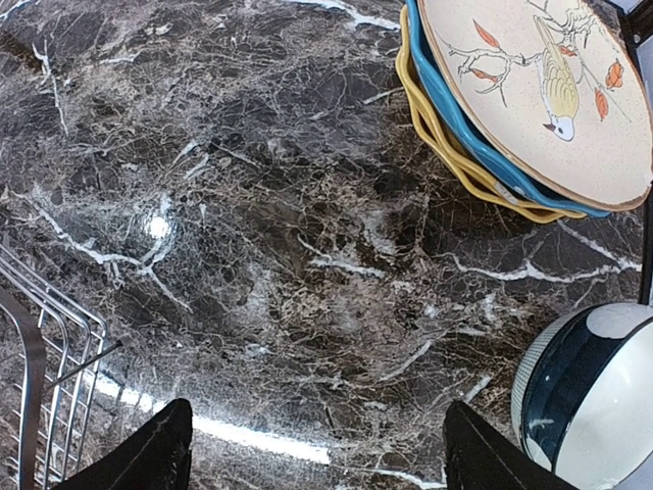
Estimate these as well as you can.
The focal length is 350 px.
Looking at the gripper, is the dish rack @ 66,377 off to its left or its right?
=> left
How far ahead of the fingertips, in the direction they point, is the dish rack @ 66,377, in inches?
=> about 1.6 in
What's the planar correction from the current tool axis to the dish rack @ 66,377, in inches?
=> left 5.4 in, down 1.7 in
